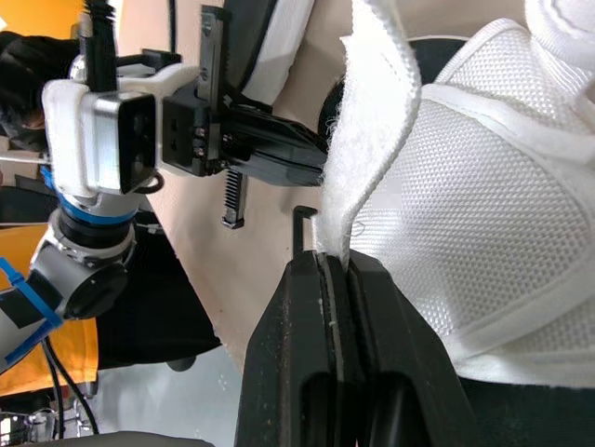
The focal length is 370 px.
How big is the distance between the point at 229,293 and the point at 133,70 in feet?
0.599

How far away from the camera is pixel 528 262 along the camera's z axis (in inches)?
4.34

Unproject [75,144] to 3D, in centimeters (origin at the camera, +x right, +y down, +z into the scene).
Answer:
(-9.2, -3.4, 14.9)

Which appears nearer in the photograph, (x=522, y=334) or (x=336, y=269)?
(x=336, y=269)

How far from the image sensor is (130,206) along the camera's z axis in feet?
0.928

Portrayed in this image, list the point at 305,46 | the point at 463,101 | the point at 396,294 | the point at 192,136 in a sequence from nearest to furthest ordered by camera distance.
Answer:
the point at 396,294, the point at 463,101, the point at 192,136, the point at 305,46

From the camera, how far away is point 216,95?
0.597 ft

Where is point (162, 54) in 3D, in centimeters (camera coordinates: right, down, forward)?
(-8.2, -10.3, 21.5)

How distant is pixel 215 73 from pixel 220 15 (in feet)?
0.085

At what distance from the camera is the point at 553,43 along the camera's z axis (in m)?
0.118

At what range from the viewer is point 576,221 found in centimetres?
10.4

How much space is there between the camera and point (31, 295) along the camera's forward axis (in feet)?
0.954

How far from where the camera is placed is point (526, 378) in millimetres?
114

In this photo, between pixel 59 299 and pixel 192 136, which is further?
pixel 59 299

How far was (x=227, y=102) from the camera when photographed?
0.197m

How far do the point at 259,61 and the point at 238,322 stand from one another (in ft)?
0.645

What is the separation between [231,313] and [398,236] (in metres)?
0.199
